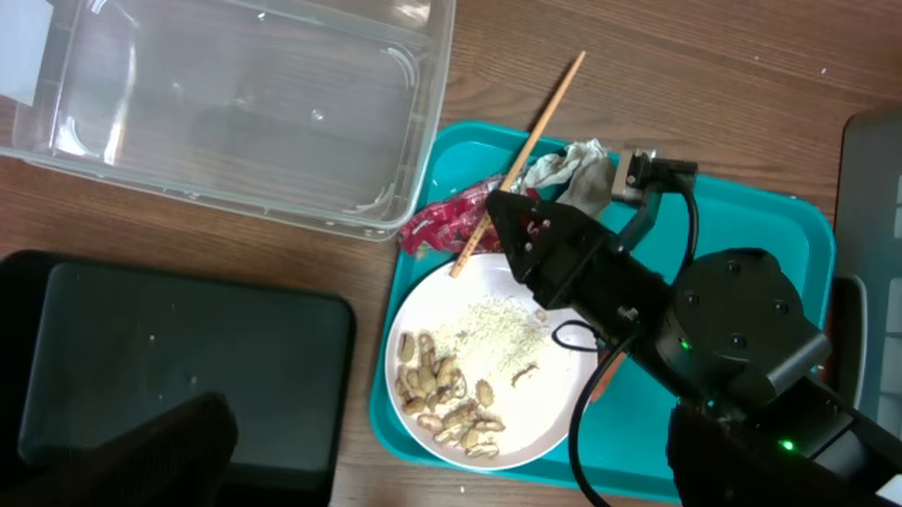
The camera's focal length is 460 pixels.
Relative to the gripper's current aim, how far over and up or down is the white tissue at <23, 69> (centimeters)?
left 31.8 cm, up 4.7 cm
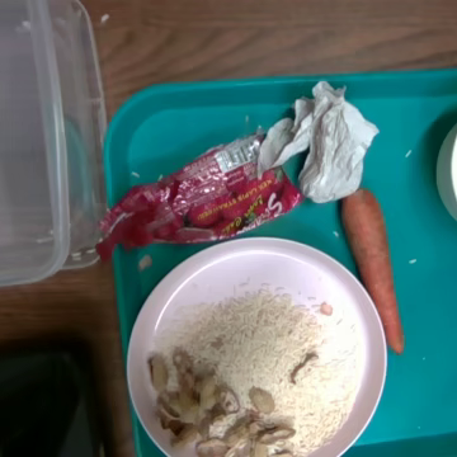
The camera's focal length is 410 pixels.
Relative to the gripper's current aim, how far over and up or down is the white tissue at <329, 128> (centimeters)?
right 3.3 cm, up 1.6 cm
